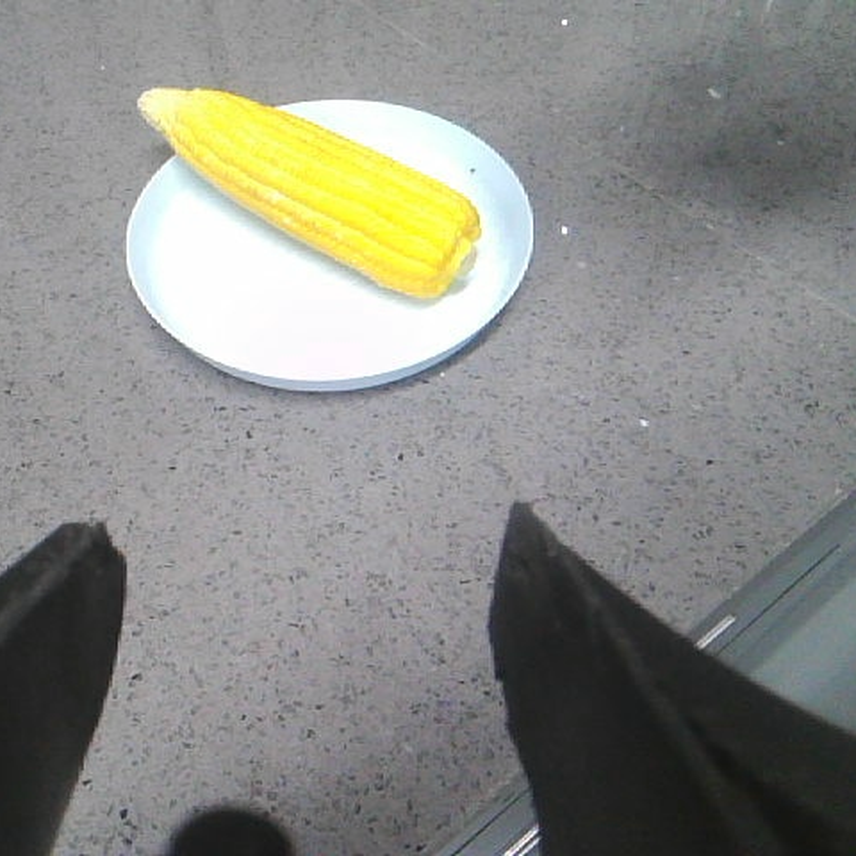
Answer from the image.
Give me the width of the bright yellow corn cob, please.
0.048 metres.
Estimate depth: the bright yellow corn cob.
0.369 metres.
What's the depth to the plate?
0.395 metres.
